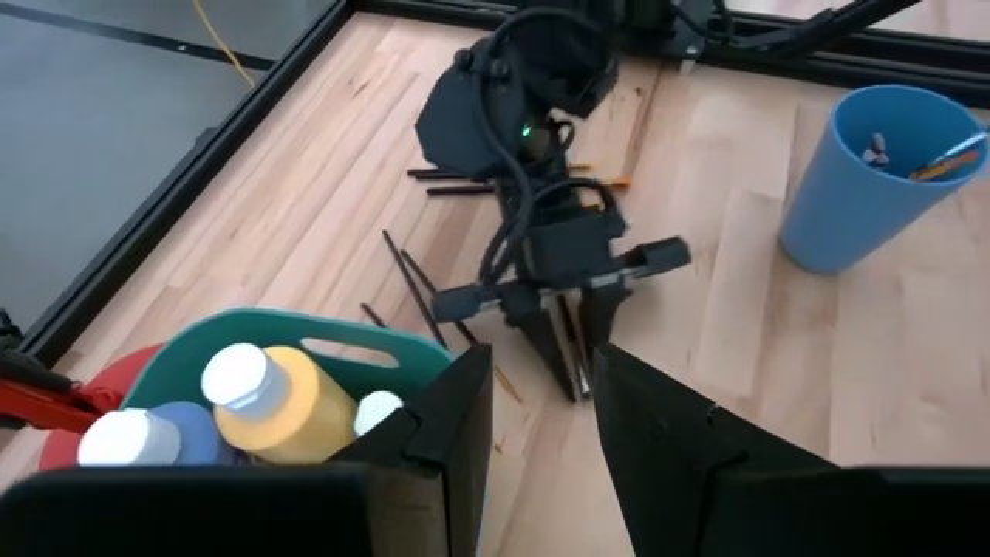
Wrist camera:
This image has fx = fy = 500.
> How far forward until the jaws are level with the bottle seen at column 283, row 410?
Approximately 9.3 cm.
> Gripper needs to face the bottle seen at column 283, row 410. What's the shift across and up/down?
Translate 10.7 cm to the left and 7.5 cm down.
